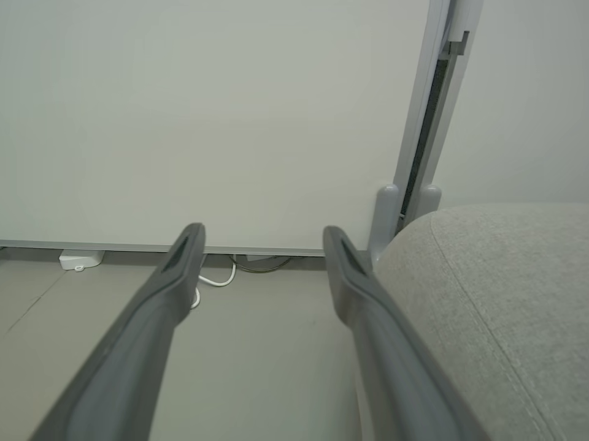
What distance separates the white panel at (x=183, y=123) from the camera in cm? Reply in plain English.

Somewhere near 52.4 centimeters.

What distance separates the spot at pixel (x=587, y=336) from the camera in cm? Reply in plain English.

Somewhere near 17.2 centimeters.

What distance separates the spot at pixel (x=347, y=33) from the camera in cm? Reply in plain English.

Somewhere near 46.2 centimeters.

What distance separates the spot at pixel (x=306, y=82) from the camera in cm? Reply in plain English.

Somewhere near 49.7 centimeters.

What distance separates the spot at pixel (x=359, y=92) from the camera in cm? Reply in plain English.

Somewhere near 50.8 centimeters.

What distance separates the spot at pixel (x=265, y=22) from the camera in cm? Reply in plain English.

Somewhere near 44.8 centimeters.

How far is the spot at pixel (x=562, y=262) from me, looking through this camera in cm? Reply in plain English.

Approximately 22.3 centimeters.

